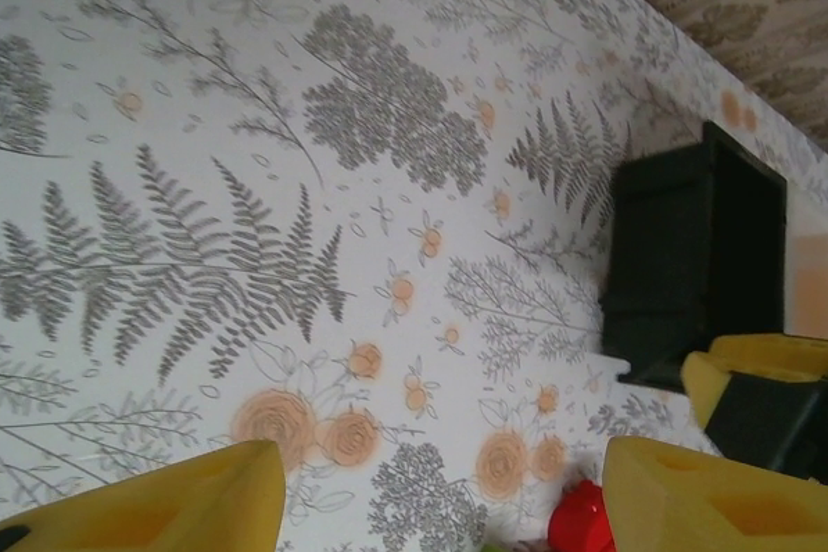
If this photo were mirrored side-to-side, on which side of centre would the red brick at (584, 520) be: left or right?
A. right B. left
B.
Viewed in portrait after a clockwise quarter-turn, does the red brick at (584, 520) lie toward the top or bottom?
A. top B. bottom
B.
